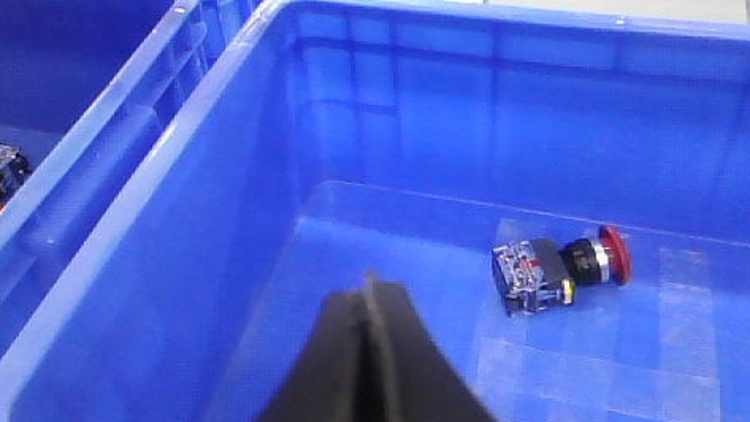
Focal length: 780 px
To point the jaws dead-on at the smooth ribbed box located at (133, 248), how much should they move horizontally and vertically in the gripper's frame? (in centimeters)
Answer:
Left by 10.2 centimeters; down by 10.2 centimeters
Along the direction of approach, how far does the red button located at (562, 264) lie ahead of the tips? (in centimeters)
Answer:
32.2 centimeters
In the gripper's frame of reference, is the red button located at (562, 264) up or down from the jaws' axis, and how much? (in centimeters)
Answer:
Down by 17.1 centimeters
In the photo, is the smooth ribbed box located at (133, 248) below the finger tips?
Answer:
No
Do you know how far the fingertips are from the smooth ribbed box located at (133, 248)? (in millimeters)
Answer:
258 millimeters
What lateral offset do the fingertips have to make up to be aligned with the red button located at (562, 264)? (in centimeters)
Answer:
Right by 12.3 centimeters
